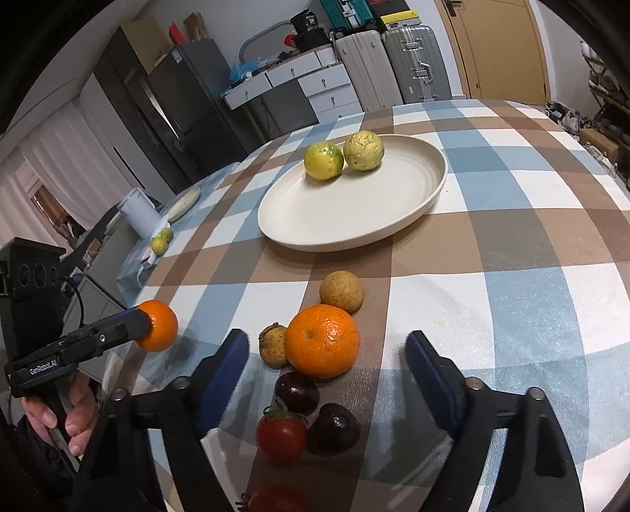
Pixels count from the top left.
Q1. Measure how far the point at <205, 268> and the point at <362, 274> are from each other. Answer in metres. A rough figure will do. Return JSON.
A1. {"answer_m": 0.20}

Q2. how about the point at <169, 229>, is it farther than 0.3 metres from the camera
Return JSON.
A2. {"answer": true}

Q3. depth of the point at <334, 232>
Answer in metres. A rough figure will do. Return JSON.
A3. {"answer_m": 0.22}

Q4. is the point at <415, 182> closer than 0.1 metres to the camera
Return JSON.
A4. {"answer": false}

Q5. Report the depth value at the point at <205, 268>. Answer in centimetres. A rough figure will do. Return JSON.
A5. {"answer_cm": 27}

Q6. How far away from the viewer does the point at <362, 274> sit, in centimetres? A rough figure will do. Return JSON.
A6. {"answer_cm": 18}

